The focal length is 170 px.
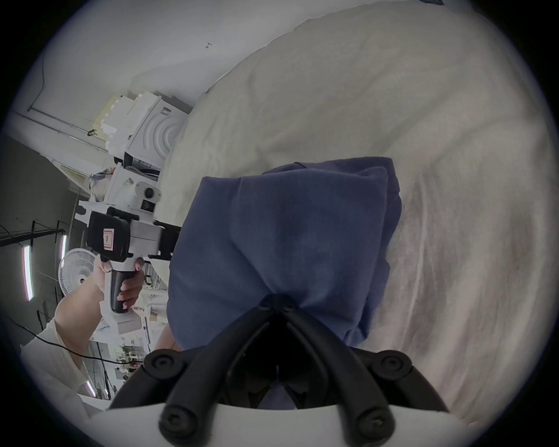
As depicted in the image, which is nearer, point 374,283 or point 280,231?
point 374,283

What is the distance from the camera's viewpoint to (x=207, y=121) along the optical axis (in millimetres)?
420

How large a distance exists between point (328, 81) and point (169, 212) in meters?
0.47

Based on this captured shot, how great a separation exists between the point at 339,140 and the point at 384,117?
46 millimetres

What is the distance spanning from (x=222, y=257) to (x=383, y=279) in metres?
0.12

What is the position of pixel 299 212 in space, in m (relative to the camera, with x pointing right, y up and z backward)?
(0.012, 0.007, -0.102)

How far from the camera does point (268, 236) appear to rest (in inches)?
4.30

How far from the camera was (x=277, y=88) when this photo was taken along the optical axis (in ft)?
0.68

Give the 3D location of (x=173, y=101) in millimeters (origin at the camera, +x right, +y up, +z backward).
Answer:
(-941, 1090, -1001)

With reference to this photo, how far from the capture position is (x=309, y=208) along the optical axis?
3.92 inches

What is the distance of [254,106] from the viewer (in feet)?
0.77

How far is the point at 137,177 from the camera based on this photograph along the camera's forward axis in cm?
82.2

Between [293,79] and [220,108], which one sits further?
[220,108]

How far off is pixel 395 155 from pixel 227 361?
5.75 inches

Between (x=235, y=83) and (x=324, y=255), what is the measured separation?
591mm

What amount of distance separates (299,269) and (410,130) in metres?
0.13

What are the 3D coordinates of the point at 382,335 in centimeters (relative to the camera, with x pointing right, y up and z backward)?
(6.2, -6.7, -7.2)

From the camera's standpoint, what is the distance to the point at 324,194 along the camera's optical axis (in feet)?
0.31

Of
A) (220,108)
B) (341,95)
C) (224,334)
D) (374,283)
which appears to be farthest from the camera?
(220,108)

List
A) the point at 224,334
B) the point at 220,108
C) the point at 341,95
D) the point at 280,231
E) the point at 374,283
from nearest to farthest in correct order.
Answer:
1. the point at 224,334
2. the point at 374,283
3. the point at 280,231
4. the point at 341,95
5. the point at 220,108

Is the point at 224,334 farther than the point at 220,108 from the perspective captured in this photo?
No

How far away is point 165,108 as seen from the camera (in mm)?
905

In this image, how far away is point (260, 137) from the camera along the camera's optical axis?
0.19 m
